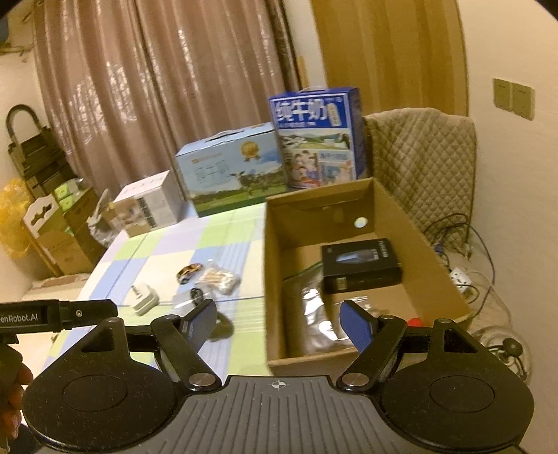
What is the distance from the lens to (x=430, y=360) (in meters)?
0.059

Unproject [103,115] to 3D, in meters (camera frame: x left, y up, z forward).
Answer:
(1.186, 0.859, 1.324)

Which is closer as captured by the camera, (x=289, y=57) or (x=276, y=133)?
(x=276, y=133)

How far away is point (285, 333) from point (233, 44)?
4.959 feet

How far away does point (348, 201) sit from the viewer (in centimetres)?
48.7

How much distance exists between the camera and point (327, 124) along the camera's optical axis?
1.937ft

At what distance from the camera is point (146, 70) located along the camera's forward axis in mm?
1167

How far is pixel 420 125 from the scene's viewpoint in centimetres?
64.7

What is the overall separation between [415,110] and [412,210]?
12.81 inches

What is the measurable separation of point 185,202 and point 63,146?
5.280ft

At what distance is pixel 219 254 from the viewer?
0.594 metres

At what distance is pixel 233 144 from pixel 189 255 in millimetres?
301

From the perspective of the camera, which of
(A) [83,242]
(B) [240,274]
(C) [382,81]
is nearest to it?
(B) [240,274]

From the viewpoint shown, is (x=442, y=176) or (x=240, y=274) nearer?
(x=240, y=274)

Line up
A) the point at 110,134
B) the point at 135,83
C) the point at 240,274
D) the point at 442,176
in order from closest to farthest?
the point at 240,274 < the point at 442,176 < the point at 135,83 < the point at 110,134

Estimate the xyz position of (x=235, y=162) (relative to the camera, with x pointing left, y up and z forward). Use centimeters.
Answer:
(11.1, 21.1, 66.2)

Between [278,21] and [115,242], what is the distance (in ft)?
4.491

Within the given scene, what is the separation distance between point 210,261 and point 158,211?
0.280m

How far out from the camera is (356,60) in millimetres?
584

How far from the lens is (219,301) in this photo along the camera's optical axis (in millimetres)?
477

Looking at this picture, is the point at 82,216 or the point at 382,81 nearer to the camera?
the point at 382,81

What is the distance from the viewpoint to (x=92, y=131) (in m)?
1.385

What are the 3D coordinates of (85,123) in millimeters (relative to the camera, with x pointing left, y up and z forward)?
(1373, 845, 1341)
